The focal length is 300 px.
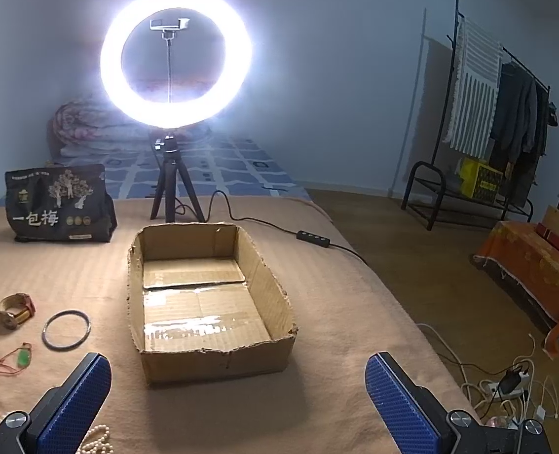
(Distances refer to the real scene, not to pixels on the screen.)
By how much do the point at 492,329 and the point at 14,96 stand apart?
2.02 metres

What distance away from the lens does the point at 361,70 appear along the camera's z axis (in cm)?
179.0

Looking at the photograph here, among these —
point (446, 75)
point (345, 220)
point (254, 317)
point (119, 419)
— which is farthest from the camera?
point (446, 75)

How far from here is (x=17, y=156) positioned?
76.5 centimetres

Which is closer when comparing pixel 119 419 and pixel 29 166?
pixel 119 419

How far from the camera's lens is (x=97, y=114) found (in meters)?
1.06

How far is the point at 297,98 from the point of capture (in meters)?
1.79

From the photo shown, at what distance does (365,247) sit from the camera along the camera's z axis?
1.43m

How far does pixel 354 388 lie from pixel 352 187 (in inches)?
78.01

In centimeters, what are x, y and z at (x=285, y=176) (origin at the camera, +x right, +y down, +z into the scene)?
(2.4, -18.8, 111.8)

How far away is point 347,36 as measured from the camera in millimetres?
1654

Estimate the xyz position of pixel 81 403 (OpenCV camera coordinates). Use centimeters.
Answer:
(-6.0, 5.3, 6.6)

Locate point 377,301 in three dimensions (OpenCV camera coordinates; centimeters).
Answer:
(16.8, 12.0, 48.3)

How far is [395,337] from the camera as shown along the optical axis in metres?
0.41

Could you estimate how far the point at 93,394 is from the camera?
7.4 cm

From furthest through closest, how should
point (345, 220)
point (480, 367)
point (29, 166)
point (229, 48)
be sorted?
1. point (345, 220)
2. point (29, 166)
3. point (480, 367)
4. point (229, 48)

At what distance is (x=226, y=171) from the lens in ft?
3.52

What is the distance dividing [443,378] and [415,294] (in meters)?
0.85

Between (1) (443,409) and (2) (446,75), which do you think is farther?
(2) (446,75)

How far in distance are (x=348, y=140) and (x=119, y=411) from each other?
204.6 centimetres

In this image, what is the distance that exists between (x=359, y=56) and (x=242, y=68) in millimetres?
1661

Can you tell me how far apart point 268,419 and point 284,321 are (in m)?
0.12

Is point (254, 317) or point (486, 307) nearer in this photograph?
point (254, 317)
